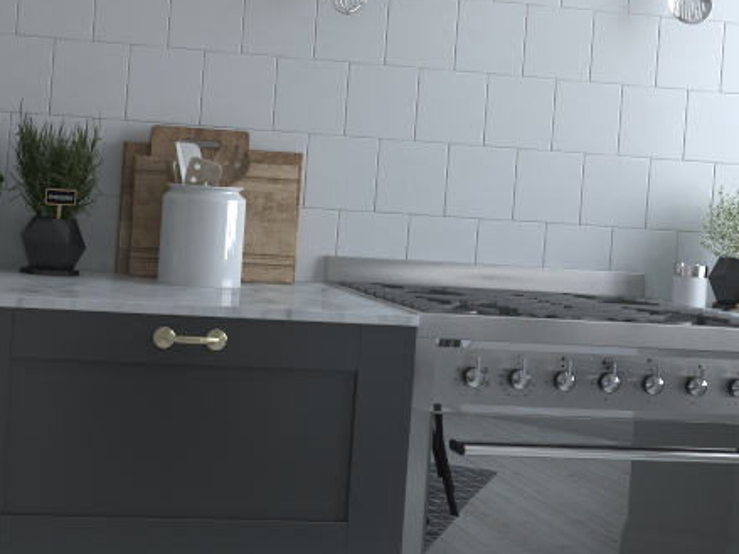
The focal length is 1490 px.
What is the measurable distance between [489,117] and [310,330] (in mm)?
951

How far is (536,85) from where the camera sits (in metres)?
3.51

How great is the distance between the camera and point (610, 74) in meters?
3.56

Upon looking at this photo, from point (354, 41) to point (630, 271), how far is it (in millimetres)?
861

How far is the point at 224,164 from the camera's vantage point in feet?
10.6

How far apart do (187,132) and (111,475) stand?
875mm

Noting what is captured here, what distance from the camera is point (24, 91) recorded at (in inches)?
124

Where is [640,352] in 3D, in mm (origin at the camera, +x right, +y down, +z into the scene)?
(512, 141, 2967)

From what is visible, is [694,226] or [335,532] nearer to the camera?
[335,532]

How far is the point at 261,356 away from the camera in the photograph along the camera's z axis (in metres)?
2.72

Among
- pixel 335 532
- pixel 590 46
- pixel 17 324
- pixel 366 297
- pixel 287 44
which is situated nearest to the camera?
pixel 17 324

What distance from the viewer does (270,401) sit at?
274 cm

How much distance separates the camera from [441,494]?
2.86 metres

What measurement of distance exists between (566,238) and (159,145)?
3.27 feet

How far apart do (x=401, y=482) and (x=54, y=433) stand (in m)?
0.65

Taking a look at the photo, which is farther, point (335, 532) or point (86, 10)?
point (86, 10)

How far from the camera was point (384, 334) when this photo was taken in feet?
9.16

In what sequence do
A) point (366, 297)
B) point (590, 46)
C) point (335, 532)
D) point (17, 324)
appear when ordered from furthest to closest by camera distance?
point (590, 46) > point (366, 297) > point (335, 532) > point (17, 324)

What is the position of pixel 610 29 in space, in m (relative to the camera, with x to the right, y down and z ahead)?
(0.56, -0.58, 3.56)

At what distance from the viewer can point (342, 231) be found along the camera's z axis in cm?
339

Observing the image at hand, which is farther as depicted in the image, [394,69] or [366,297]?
[394,69]

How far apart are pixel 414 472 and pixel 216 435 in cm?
39

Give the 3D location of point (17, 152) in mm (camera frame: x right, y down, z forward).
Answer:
(-722, -254, 3009)
